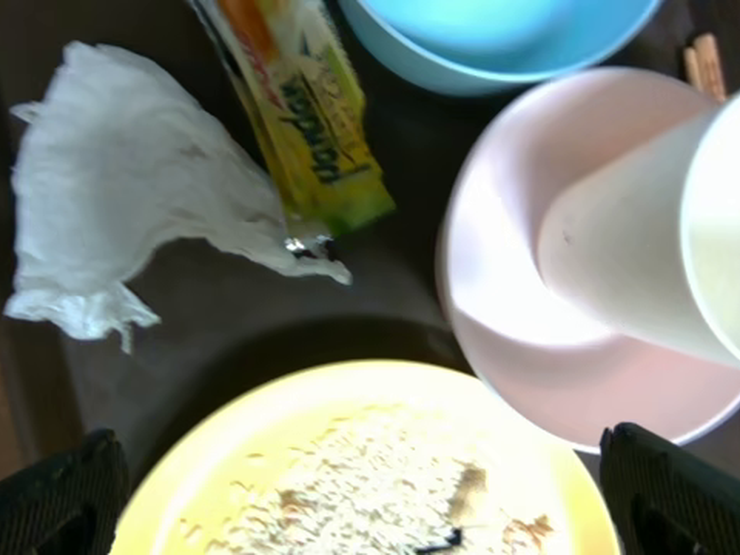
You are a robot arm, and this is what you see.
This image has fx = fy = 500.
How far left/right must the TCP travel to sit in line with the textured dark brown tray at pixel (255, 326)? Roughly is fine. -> Left: 0.04 meters.
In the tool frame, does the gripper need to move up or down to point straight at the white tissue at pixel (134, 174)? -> Up.
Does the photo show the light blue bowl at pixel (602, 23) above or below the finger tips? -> Above.
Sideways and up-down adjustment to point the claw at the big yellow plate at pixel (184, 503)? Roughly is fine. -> Left: 0.06 meters, down: 0.08 meters.
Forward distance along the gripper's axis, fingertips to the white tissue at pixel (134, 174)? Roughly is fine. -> About 0.08 meters.
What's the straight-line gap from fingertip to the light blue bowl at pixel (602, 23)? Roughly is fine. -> About 0.17 meters.
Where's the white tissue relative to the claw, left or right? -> Left.
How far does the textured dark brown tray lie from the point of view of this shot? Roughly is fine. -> About 0.18 meters.
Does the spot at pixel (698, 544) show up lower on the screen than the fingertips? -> Yes.
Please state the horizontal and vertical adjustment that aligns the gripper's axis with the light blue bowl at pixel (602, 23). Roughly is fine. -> Right: 0.09 meters, up: 0.08 meters.
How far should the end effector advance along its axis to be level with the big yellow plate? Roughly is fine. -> About 0.05 meters.
